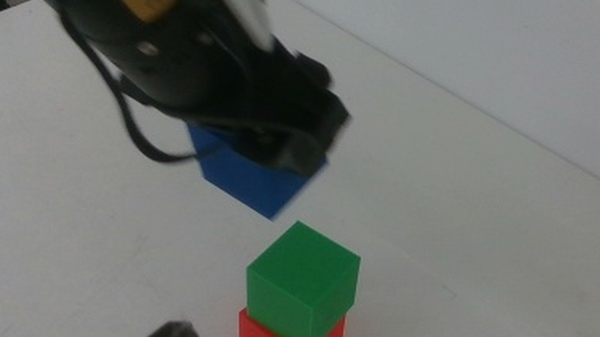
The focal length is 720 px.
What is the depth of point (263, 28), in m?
0.29
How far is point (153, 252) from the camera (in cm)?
55.5
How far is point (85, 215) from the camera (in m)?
0.57
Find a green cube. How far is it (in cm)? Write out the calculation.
Position in the image: (302, 275)
Edge pixels: (269, 330), (332, 241)
Span in the image = √((332 - 269)² + (330 - 241)²) = 109 px
Actual span ≈ 7.0 cm
Depth = focal length · actual span / span in the image = 720 · 7.0 / 109 = 46.2 cm
